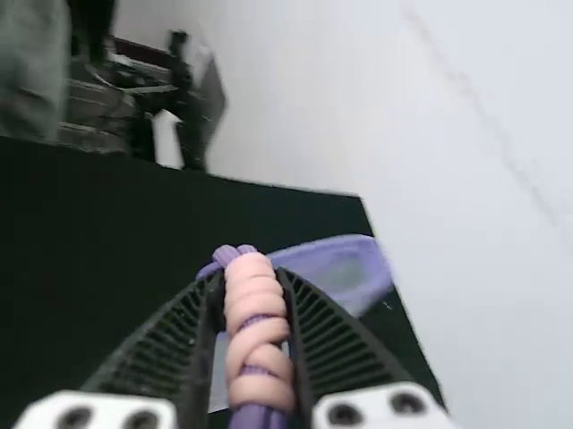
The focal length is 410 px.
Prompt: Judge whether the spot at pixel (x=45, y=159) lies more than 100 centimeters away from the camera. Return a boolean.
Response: False

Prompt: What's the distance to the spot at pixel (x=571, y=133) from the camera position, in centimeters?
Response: Around 38 centimeters.

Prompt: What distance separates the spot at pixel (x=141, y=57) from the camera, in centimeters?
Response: Around 134 centimeters.

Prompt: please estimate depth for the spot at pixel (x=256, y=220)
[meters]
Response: Around 0.50 meters.

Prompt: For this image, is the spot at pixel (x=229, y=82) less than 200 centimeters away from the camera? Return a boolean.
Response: True

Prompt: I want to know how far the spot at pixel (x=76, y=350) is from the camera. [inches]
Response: Around 13 inches.

